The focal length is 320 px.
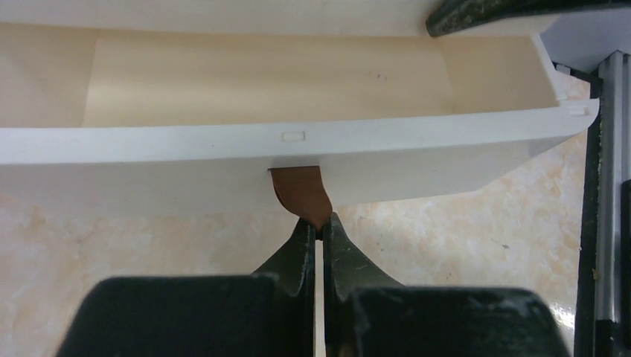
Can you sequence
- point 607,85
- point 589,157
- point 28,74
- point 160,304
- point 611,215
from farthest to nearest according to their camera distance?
1. point 607,85
2. point 589,157
3. point 611,215
4. point 28,74
5. point 160,304

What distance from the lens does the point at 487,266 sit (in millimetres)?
345

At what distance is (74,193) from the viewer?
13.1 centimetres

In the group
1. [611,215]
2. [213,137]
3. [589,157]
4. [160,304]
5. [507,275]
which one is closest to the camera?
[160,304]

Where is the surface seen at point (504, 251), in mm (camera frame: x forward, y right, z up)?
(353, 204, -80)

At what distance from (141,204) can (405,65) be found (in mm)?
180

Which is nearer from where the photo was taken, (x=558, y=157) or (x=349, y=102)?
(x=349, y=102)

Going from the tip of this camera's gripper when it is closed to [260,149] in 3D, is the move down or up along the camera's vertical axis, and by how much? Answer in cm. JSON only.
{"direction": "up", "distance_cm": 3.0}

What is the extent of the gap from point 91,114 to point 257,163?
12.8cm

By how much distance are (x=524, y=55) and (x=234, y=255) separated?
0.284 metres

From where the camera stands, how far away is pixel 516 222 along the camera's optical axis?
1.204 feet

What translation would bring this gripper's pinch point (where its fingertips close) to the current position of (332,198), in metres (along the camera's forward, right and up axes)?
(0.022, 0.006, 0.009)

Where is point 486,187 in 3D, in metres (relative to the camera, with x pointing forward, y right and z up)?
(0.377, 0.195, -0.011)

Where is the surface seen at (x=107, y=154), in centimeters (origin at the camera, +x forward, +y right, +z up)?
(10.8, -7.3, 0.8)

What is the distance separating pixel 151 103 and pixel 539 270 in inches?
15.88

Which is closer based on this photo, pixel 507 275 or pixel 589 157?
pixel 507 275

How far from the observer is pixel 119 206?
152mm

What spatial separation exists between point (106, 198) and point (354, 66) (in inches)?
6.32

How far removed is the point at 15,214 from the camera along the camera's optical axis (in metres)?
0.310

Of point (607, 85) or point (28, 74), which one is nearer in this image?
point (28, 74)

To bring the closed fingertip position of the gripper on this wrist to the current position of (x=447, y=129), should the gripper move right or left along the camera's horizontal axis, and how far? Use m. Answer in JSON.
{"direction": "right", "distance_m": 0.050}

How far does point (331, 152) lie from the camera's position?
119mm

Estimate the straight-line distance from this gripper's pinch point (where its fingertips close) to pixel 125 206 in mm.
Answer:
94

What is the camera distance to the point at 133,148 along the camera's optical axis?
11.0cm

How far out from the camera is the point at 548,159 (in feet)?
1.316

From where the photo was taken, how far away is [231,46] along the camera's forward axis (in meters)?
0.203

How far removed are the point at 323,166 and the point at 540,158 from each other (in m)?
0.387
